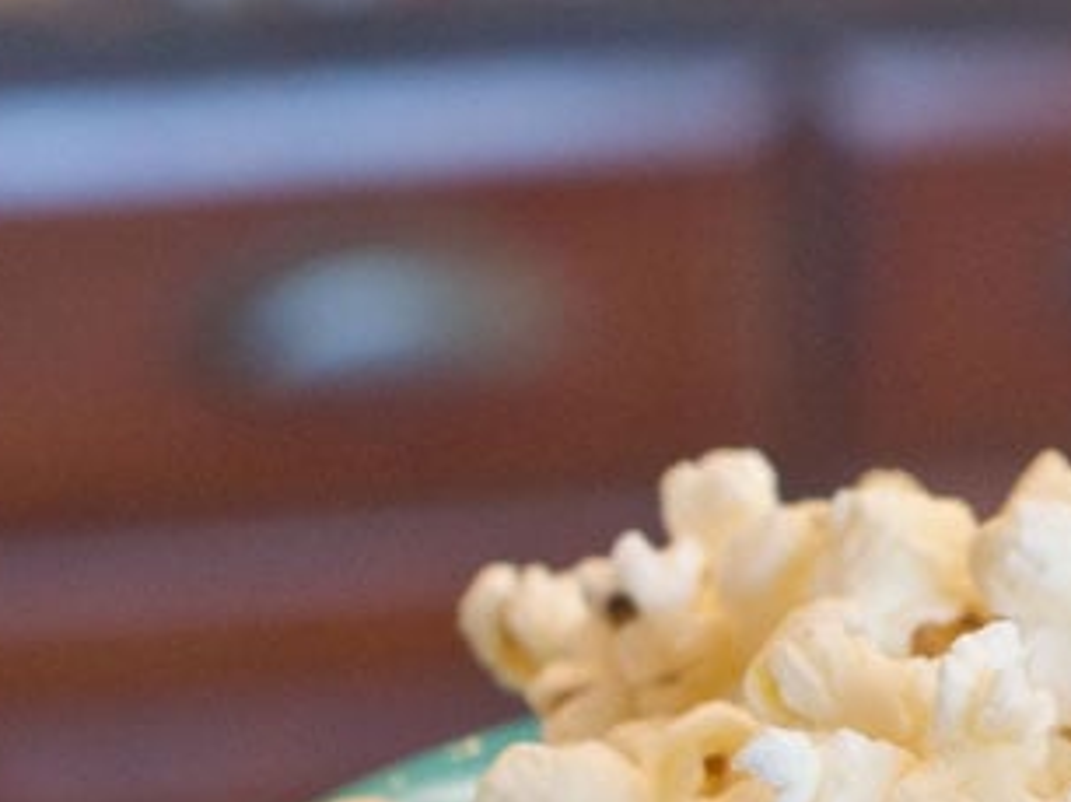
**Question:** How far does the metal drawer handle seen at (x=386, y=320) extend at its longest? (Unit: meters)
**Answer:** 0.089 m

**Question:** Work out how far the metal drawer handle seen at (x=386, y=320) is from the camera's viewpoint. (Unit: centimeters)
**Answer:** 182.4 cm

